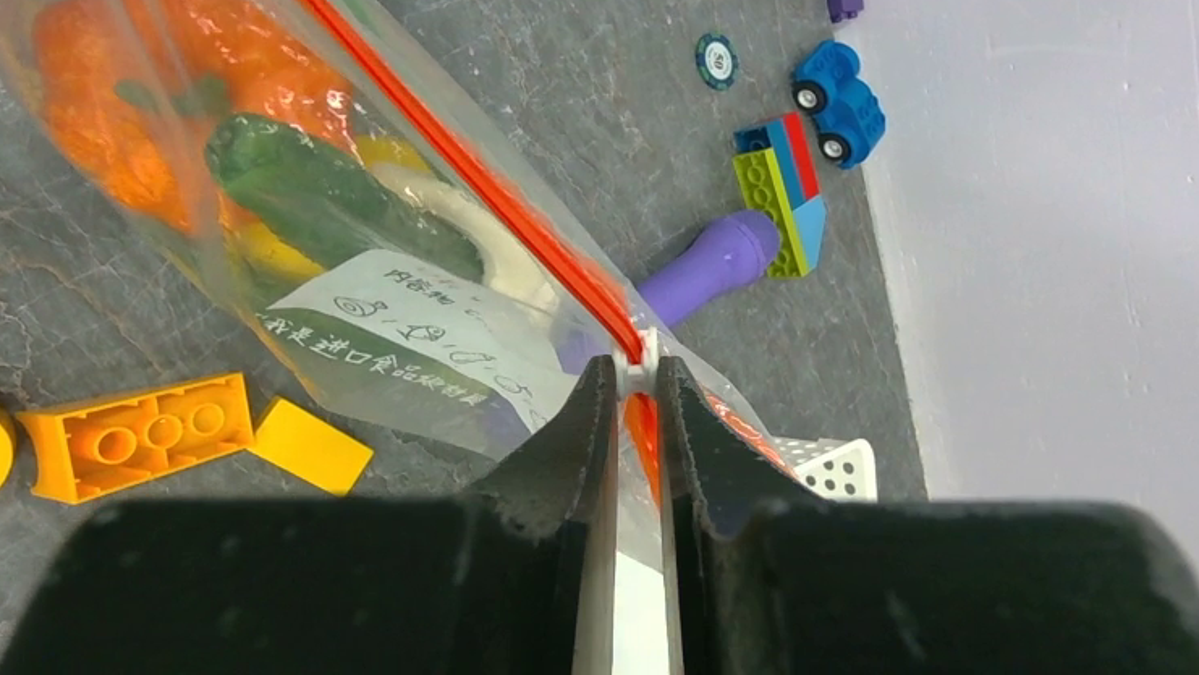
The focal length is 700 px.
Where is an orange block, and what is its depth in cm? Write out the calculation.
Position in the image: (114, 441)
Edge pixels: (130, 394), (146, 479)
Size in pixels = sqrt((146 - 130)^2 + (479 - 394)^2) = 86 px
Physical size ≈ 3.3 cm
Distance = focal length * physical size / size in pixels = 700 * 3.3 / 86 = 26.9 cm
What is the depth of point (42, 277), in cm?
26.2
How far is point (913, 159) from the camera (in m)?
0.611
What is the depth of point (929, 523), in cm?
3.3
